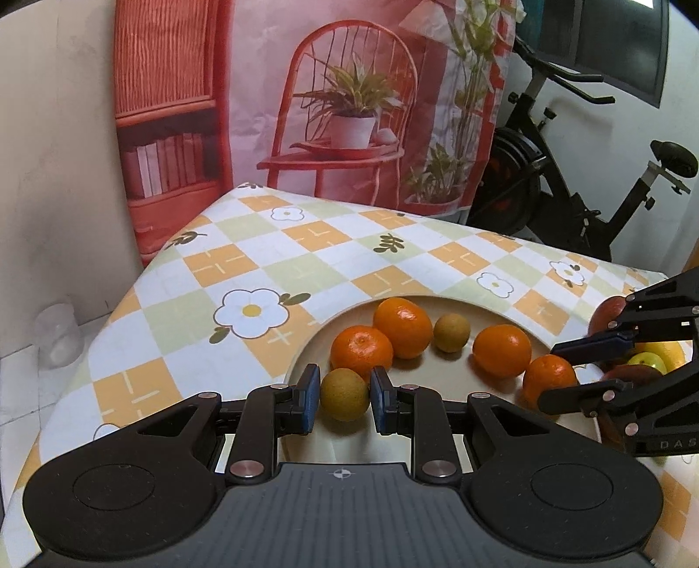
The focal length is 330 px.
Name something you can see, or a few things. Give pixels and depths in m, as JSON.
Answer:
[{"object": "small brownish-green fruit", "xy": [344, 394], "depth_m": 0.136}, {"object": "cream plate", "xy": [315, 345], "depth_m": 0.177}]

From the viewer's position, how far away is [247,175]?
580 millimetres

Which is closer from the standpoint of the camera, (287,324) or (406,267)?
(287,324)

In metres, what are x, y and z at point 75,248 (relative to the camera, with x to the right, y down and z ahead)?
(-0.685, -0.121, 0.628)

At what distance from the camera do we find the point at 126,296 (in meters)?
0.22

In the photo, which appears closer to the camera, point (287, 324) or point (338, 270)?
point (287, 324)

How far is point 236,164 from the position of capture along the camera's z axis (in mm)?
551

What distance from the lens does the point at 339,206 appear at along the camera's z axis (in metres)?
0.39

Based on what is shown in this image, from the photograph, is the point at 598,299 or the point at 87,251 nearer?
the point at 598,299

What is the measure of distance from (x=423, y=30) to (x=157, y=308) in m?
0.83

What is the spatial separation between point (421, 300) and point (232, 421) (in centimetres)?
16.1

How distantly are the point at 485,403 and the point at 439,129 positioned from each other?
0.94 meters

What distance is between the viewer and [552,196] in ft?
3.29

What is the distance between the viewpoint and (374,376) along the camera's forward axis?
0.432 feet

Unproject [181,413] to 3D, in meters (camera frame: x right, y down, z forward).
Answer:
(-0.046, 0.033, 0.081)

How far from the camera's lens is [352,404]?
0.14m

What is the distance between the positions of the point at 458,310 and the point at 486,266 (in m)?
0.12

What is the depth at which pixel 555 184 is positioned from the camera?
0.98 metres
